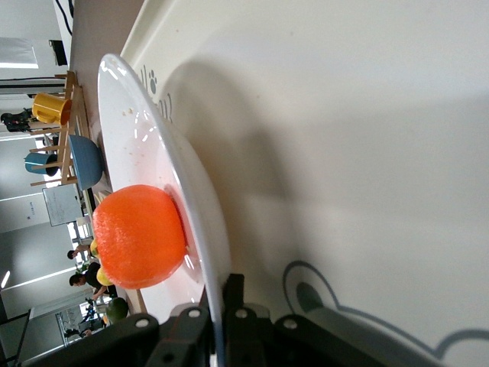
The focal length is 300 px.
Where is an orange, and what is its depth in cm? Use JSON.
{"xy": [138, 229], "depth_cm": 17.9}
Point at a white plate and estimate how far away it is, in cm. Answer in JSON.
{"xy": [148, 152], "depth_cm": 22.9}
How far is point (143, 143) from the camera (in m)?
0.227
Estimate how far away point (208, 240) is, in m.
0.112
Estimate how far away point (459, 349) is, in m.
0.079
